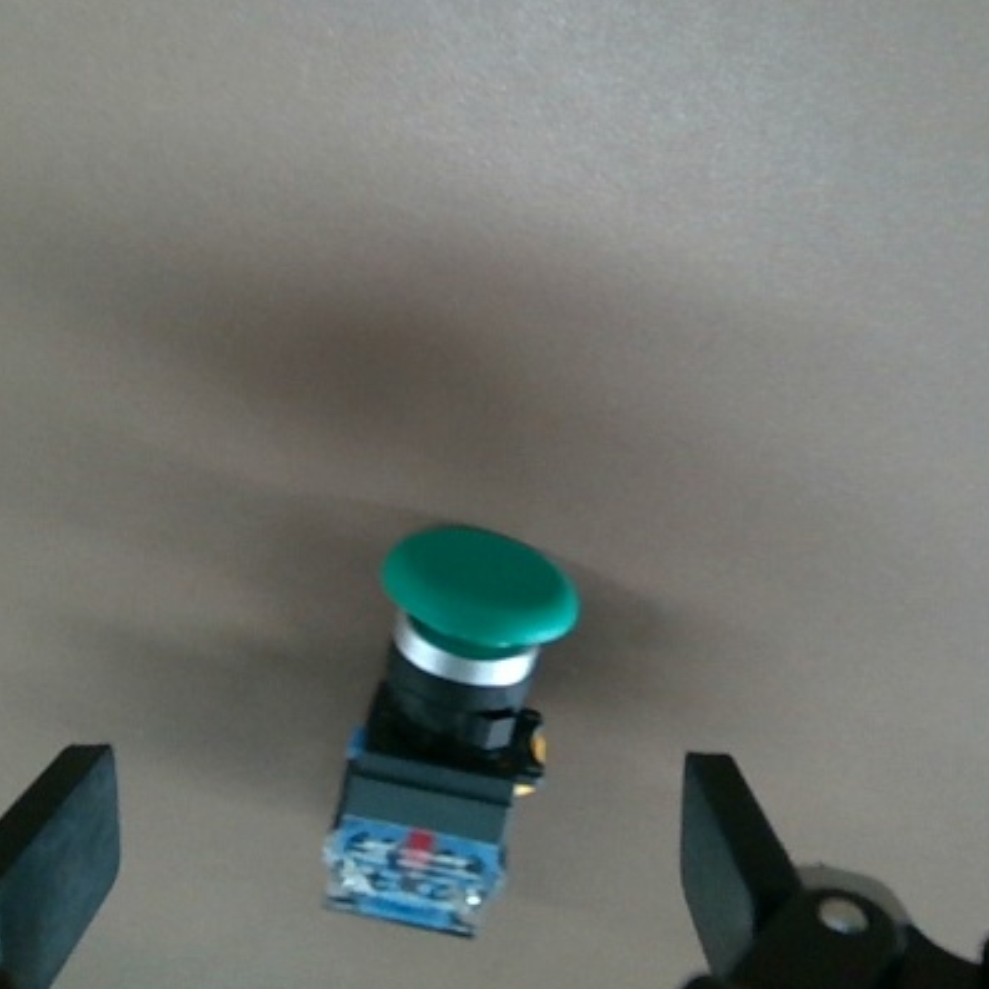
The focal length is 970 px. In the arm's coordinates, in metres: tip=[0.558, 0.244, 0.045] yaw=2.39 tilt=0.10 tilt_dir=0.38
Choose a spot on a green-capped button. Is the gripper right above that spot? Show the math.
Green-capped button: pixel (459, 746)
Going straight down, the gripper lands at: (420, 707)
Offset right in the image ~ 0.008 m
Offset up in the image ~ -0.008 m
Image right, in the arm's axes = (cos(yaw), sin(yaw)) = (cos(2.39), sin(2.39)) = (-0.731, 0.683)
Image up, in the arm's axes = (-sin(yaw), cos(yaw)) = (-0.683, -0.731)
Move = offset right * image right + offset up * image up = 0.008 * (-0.731, 0.683) + (-0.008) * (-0.683, -0.731) = (0.000, 0.011) m
Target = tip + move = (0.558, 0.244) + (0.000, 0.011) = (0.558, 0.255) m
Length of the move = sqrt(0.000**2 + 0.011**2) = 0.011 m
Lined up (within 0.02 m)? 0.011 < 0.02, so yes
